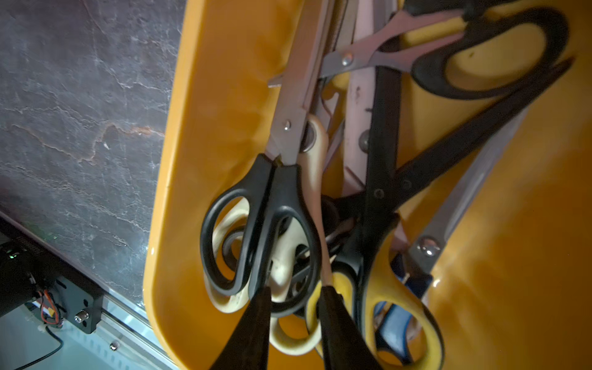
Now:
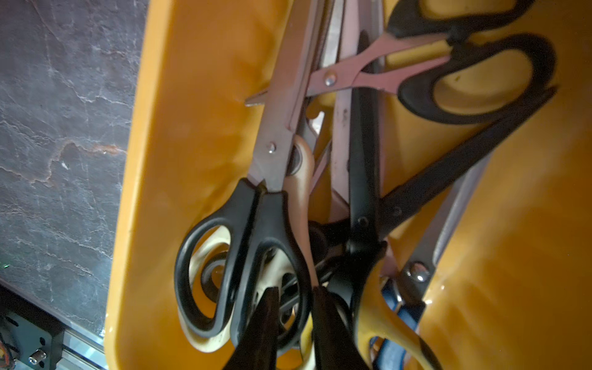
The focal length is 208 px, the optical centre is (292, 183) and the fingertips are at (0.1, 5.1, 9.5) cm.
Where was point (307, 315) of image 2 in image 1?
[315, 284]
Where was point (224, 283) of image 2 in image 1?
[242, 245]
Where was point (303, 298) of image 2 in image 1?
[314, 269]
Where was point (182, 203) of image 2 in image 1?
[208, 172]
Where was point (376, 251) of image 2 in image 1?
[387, 223]
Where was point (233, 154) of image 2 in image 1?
[253, 131]
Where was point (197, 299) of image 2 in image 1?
[219, 265]
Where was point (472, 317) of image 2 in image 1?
[480, 291]
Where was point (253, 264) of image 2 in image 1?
[268, 228]
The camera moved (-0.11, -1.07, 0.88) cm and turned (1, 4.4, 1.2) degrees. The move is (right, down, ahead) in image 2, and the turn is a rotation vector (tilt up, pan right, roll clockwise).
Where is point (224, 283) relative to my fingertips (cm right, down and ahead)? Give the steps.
Match in image 1: (242, 245)
Lens distortion: small
Without the rotation = (242, 245) rotated by (-1, -4.4, -1.2) degrees = (226, 252)
Parallax in y = 252 - 283 = -31 px
Pixels from centre = 252 - 183 = 69 px
Depth = (focal length * move down - pixels from centre * move ahead) / parallax = (208 * (-1.07) - 69 * 0.88) / (-31) = (-222.56 - 60.72) / (-31) = -283.28 / (-31) = 9.1 cm
Right of the camera: about -3.0 cm
Down from the camera: about 4.1 cm
From the fingertips = (right, down, depth) - fingertips = (-3.0, 4.1, 9.1) - (0.1, 5.1, 9.5) = (-3.1, -1.0, -0.4) cm
Between the fingers? maybe
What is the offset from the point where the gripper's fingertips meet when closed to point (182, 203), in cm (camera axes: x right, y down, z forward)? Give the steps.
Match in image 1: (208, 172)
Lens distortion: small, but non-square pixels can throw off triangulation
Depth: about 9.3 cm
Right of the camera = (x - centre x) * depth / focal length = (182 - 292) * 9.3 / 208 = -4.9 cm
Down from the camera = (y - centre y) * depth / focal length = (203 - 183) * 9.3 / 208 = 0.9 cm
From the fingertips = (right, down, depth) - fingertips = (-4.9, 0.9, 9.3) - (0.1, 5.1, 9.5) = (-5.0, -4.2, -0.2) cm
Between the fingers? no
